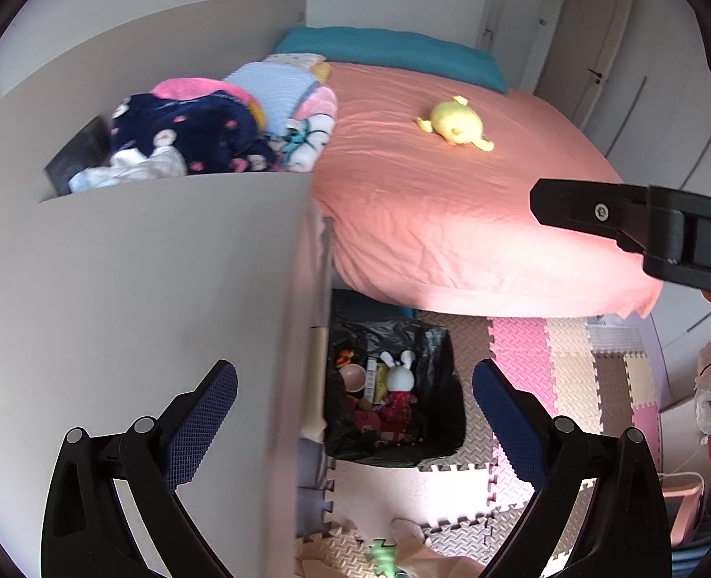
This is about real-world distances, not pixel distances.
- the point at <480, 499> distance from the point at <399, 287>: 756mm.
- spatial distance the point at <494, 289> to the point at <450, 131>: 524mm.
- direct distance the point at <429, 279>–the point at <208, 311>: 717mm.
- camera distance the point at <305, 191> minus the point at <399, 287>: -610mm.
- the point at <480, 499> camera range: 692mm.
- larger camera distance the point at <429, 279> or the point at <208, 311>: The point at <429, 279>.
